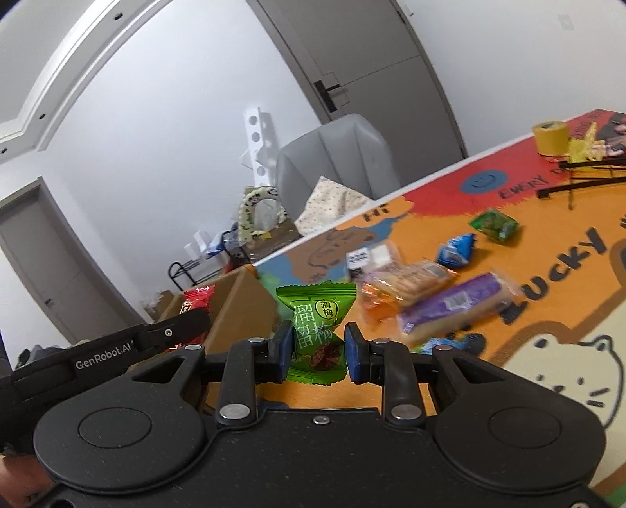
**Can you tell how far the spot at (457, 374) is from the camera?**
7.1 cm

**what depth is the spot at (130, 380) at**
6.1 cm

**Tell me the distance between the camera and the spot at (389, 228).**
49.1 cm

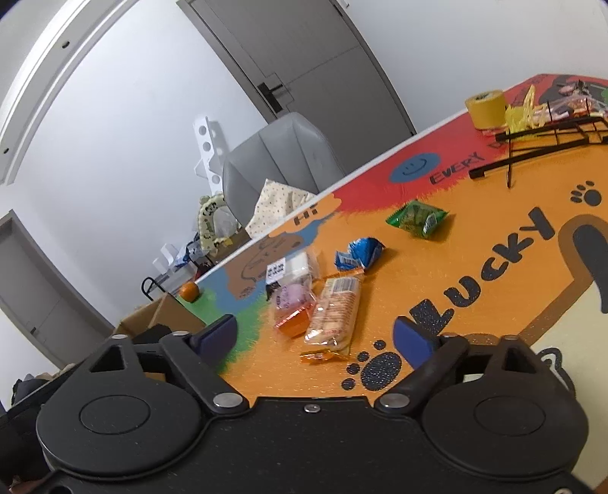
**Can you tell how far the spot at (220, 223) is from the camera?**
176.8 cm

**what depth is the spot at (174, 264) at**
197.3 cm

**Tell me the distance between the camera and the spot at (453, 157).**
38.9 cm

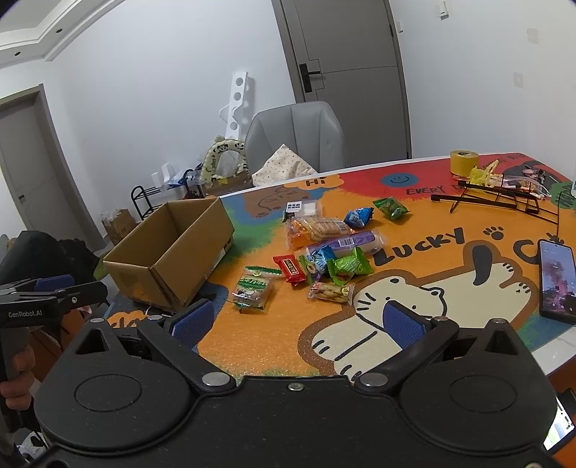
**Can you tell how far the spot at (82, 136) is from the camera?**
196.2 cm

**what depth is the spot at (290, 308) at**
35.7 cm

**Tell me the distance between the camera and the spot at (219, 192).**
193.3 cm

